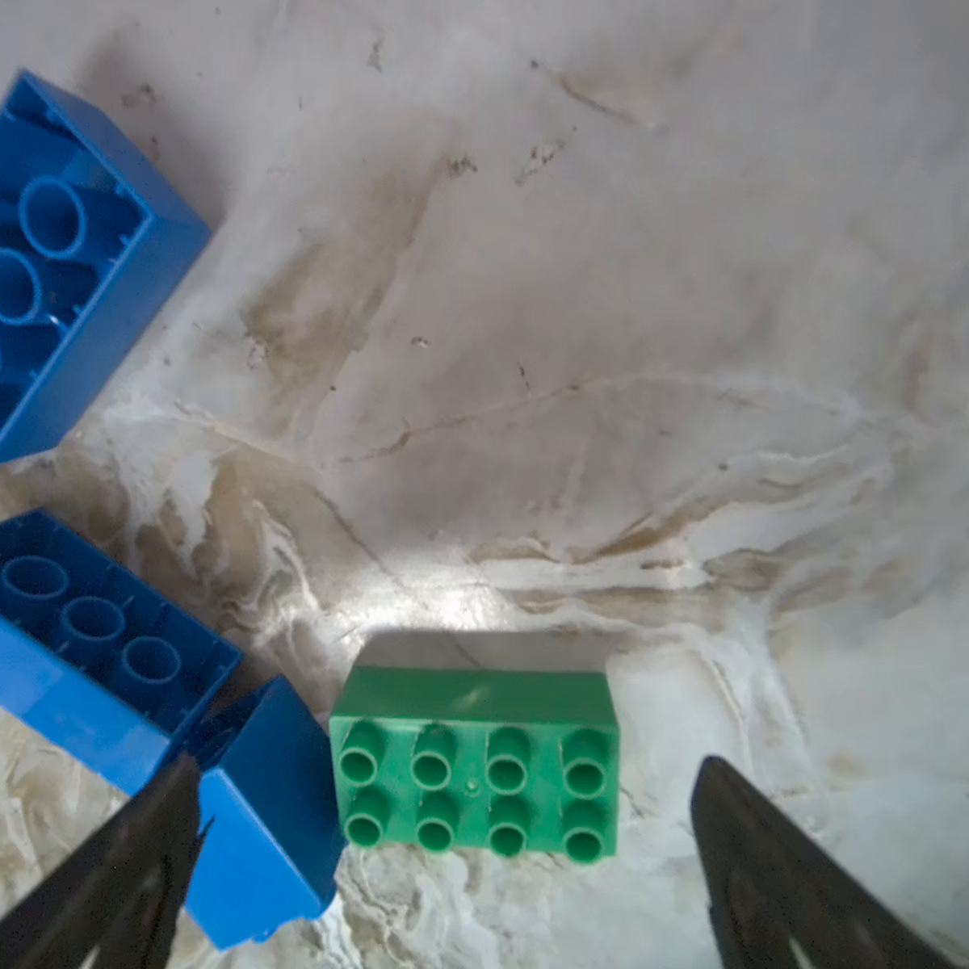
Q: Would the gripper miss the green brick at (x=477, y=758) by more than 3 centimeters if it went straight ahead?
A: no
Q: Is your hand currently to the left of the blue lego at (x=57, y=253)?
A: no
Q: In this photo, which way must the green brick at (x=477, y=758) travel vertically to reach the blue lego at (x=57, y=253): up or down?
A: up
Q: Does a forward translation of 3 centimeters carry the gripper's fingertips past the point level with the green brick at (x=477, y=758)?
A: yes
